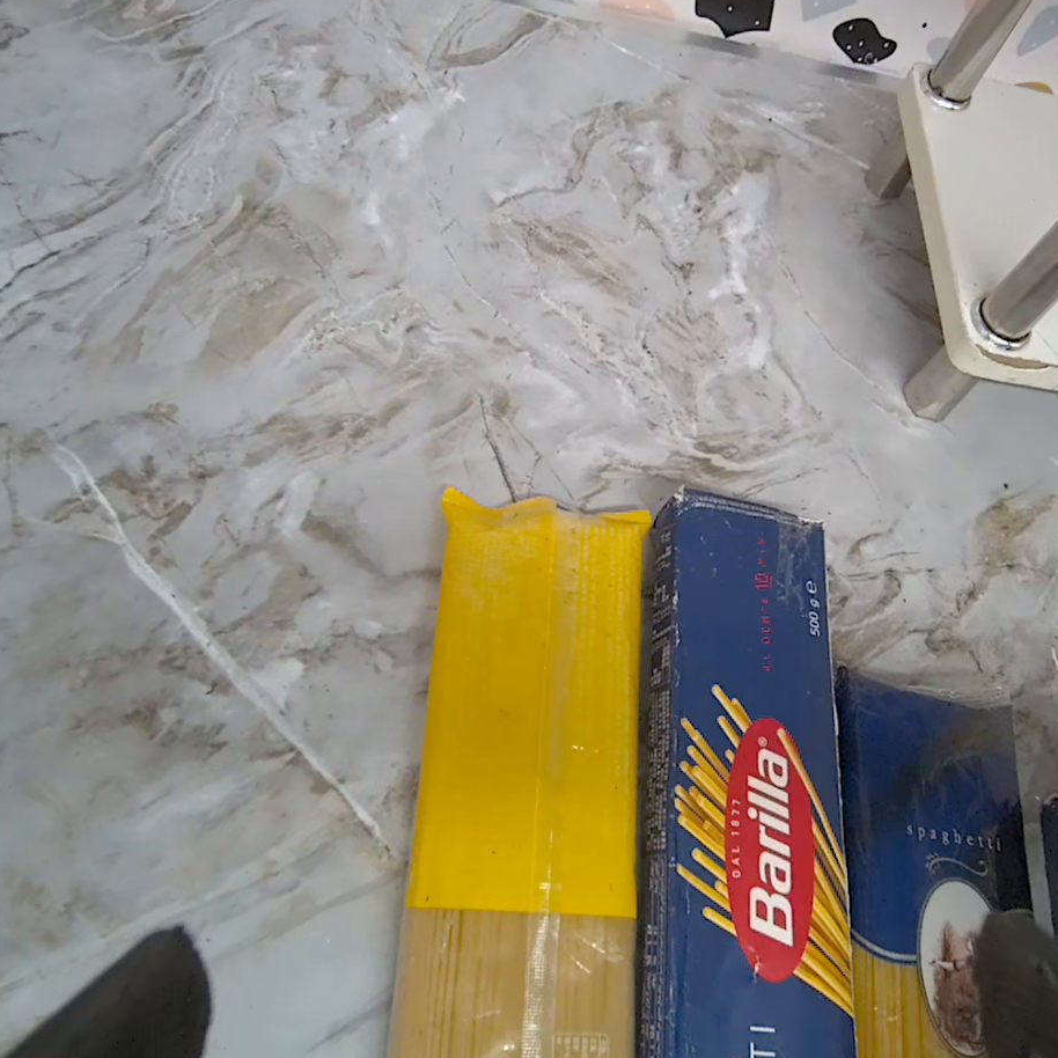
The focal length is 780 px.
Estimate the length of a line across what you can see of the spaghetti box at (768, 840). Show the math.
True span ≈ 7.3 cm
Opposite edges: (641, 840), (842, 840)
Apparent span = 842 - 641 = 201 px
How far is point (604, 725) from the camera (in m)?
0.29
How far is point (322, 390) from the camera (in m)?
0.36
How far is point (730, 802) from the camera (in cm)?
28.2
